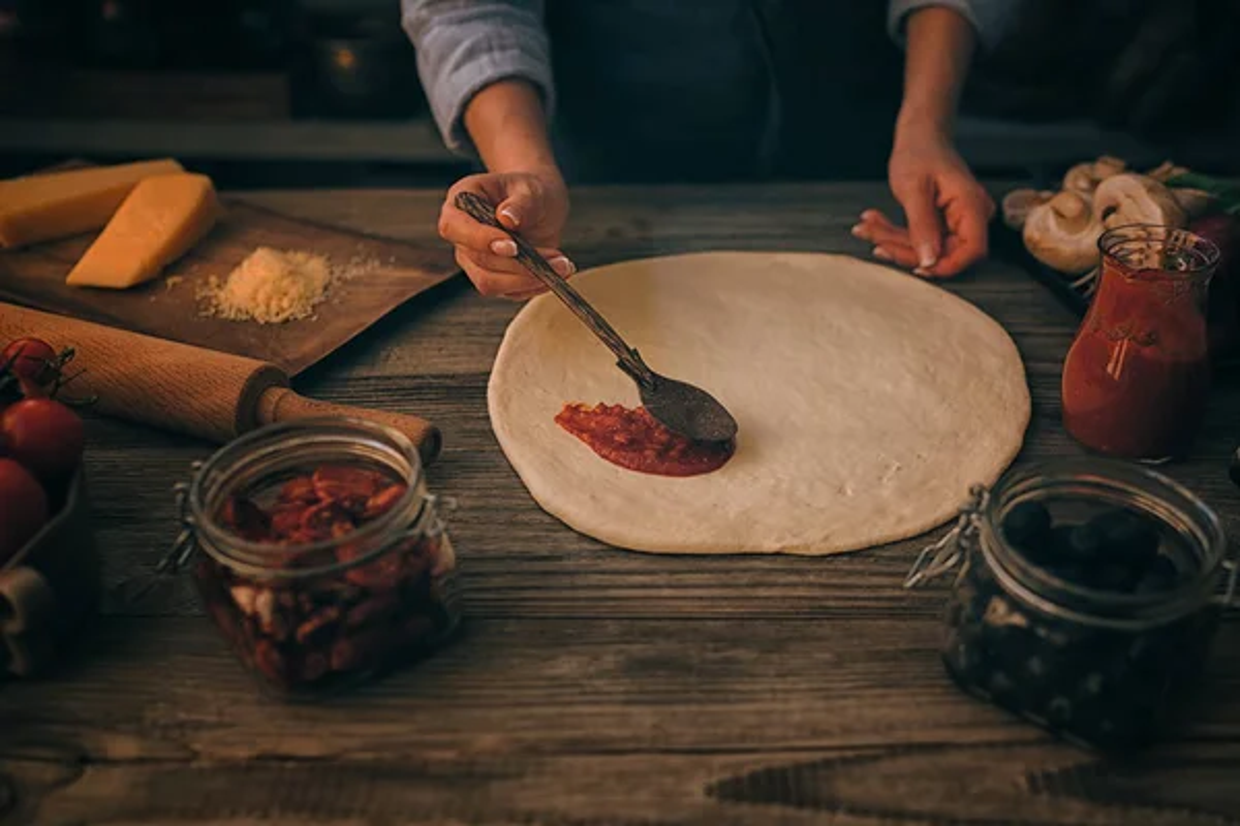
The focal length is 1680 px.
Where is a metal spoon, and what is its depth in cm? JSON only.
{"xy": [649, 383], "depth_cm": 93.3}
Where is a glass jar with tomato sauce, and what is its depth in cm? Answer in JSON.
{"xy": [319, 554], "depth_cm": 73.3}
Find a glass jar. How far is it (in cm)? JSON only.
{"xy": [1083, 599], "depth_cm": 70.1}
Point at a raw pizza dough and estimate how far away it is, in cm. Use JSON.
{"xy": [794, 393], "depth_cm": 96.7}
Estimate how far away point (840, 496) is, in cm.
88.0
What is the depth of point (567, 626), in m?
0.81
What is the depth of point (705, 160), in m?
1.35
